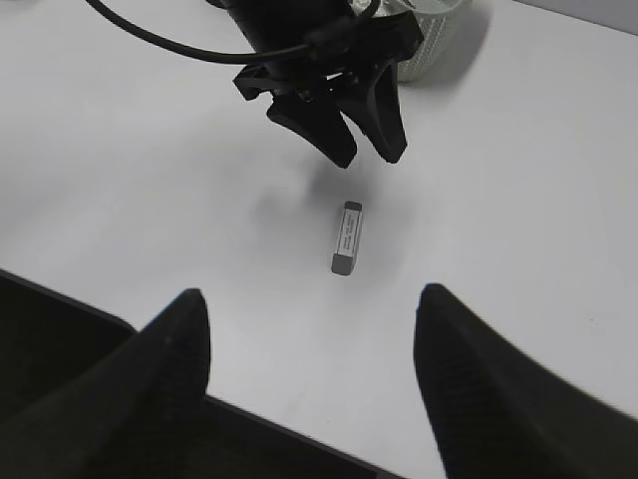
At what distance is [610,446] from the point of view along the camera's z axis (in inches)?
2.39

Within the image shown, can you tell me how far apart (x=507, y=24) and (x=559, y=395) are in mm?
599

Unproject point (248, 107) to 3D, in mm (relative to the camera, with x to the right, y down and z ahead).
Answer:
(-70, -110, 474)

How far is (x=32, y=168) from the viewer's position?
0.41 metres

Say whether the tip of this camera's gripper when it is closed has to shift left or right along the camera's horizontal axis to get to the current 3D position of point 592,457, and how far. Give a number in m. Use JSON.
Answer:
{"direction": "right", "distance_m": 0.033}

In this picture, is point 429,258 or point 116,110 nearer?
point 429,258

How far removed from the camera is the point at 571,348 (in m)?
0.36

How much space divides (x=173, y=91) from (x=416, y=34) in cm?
28.0

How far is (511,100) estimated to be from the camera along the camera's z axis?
50.8 centimetres

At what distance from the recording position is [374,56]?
286mm

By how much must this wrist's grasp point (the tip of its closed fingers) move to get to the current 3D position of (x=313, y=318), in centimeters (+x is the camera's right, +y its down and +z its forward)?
(-0.4, 4.5, 23.4)

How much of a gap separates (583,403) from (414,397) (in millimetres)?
273

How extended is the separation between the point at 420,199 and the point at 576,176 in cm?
15.5

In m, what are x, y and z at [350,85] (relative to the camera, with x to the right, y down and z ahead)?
(0.018, -0.082, 0.296)

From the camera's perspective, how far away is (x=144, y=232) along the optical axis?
15.17 inches

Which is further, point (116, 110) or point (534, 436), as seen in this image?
point (116, 110)

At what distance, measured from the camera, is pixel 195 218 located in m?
0.40

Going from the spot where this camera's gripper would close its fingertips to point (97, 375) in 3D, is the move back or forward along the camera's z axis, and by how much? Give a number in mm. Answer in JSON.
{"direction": "back", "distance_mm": 40}

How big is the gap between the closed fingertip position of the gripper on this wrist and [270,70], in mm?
206

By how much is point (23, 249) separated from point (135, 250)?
0.08 metres

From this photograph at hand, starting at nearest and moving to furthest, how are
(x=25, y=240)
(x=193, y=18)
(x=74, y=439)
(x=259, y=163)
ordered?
(x=74, y=439), (x=25, y=240), (x=259, y=163), (x=193, y=18)

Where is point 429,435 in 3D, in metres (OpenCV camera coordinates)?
(0.069, 0.137, 0.316)

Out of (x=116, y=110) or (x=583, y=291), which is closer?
(x=583, y=291)

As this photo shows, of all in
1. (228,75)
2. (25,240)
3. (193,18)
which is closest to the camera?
(25,240)

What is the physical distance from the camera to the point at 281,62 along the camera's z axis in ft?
0.93

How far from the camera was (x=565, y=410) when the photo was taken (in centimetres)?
7.0

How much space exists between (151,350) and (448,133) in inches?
16.96
